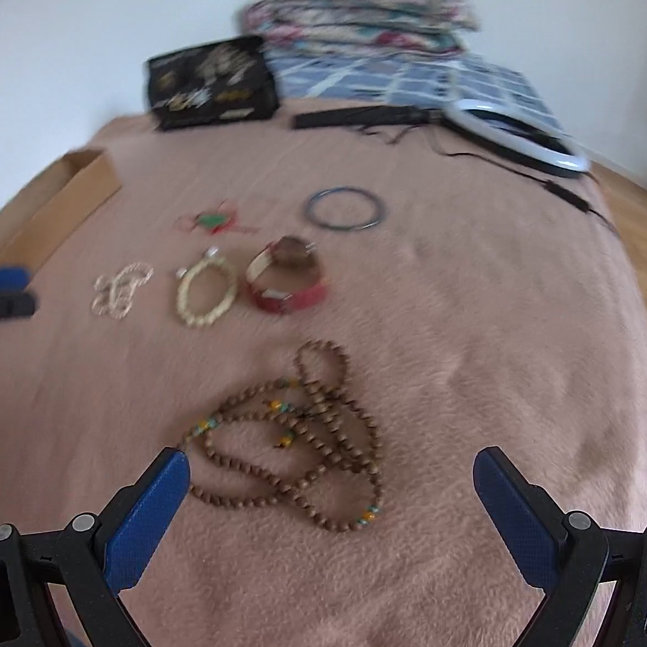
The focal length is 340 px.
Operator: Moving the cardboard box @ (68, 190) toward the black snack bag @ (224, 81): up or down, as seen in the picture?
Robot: up
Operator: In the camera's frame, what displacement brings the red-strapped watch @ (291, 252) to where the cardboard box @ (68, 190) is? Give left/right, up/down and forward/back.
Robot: left: 0.288 meters / up: 0.122 meters / forward: 0.041 meters
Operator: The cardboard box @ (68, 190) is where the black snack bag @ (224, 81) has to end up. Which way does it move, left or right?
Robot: left
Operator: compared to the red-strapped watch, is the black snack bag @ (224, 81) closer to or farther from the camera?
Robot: farther
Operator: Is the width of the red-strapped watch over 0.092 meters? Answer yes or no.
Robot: no
